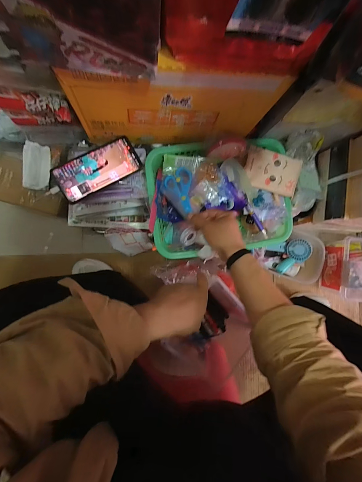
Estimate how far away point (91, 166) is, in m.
0.455
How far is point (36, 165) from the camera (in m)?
0.456
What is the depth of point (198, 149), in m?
0.469
